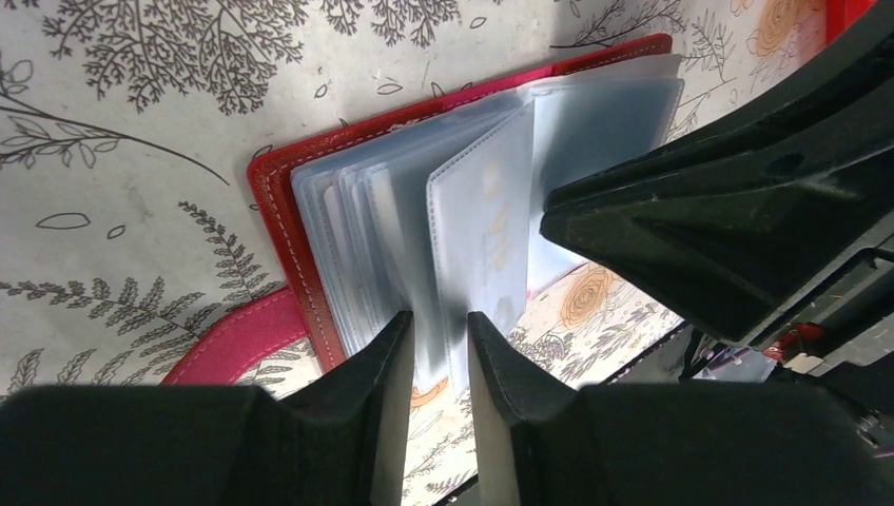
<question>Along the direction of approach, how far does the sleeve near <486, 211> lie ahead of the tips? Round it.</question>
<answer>2cm.</answer>
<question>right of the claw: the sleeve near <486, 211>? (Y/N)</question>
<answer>Y</answer>
